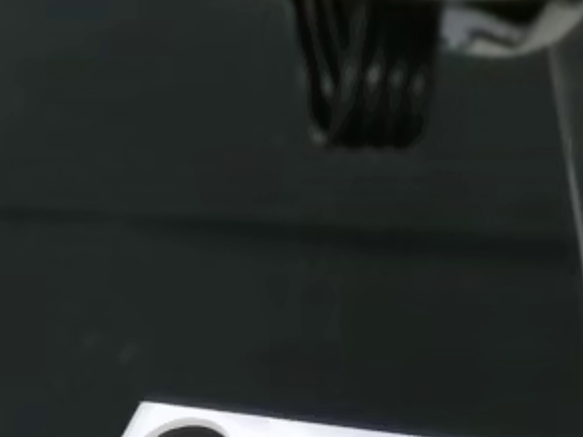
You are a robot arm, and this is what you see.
Input: i need the depth for the surface at (254, 316)
Give it in centimeters. Digits only.
Output: 54.6
Input: Which sits further from the lens, the surface at (460, 410) or the surface at (458, 168)?
Output: surface at (458, 168)
Input: Work out how far the surface at (68, 146) is from the camera's viewpoint. Give it in centimeters. Digits only.
Output: 68.6
